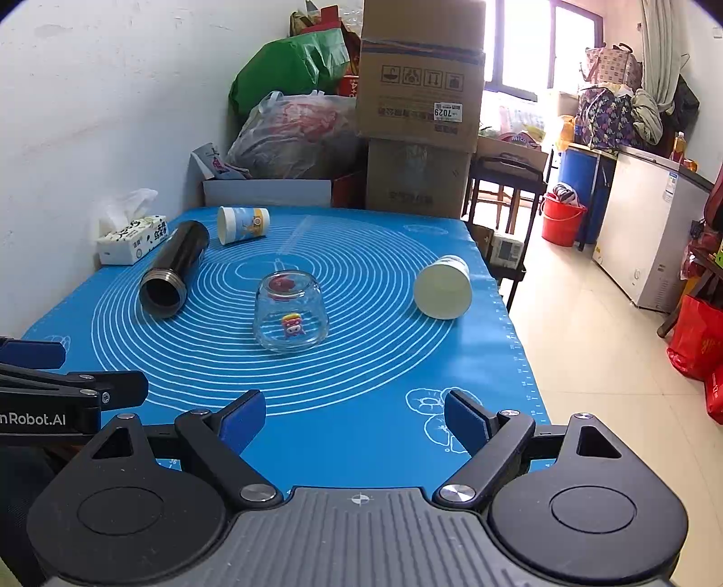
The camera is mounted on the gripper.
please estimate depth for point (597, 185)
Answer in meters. I'd say 1.806 meters.
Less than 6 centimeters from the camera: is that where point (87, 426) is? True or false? False
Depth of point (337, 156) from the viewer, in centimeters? About 81.4 centimeters from the camera.
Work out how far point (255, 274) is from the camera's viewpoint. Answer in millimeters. I'd estimate 477 millimeters.
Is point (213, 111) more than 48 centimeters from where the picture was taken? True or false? True
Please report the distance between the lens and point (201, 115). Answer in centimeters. It's 72.5 centimeters away.
